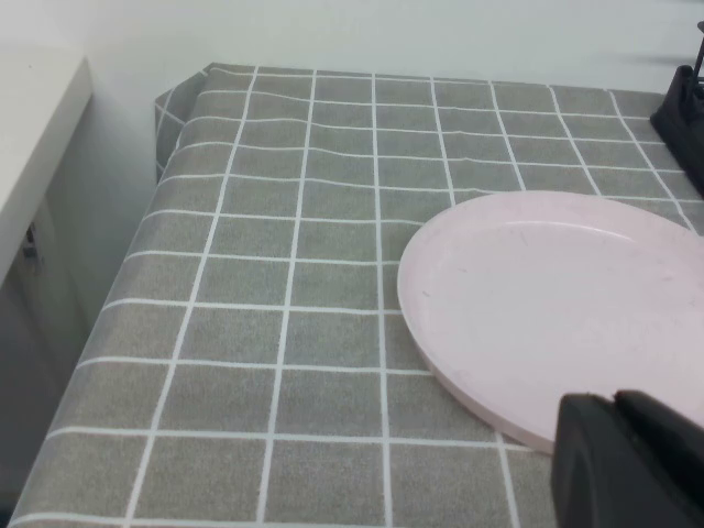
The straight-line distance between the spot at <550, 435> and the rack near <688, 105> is three hundred sixteen millimetres.
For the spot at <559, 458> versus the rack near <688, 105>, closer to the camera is the spot at <559, 458>.
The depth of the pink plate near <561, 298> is three hundred fifty-nine millimetres.
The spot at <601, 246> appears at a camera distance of three hundred ninety-four millimetres.
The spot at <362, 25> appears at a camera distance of five hundred twenty-seven millimetres.
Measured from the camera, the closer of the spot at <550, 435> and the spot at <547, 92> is the spot at <550, 435>.
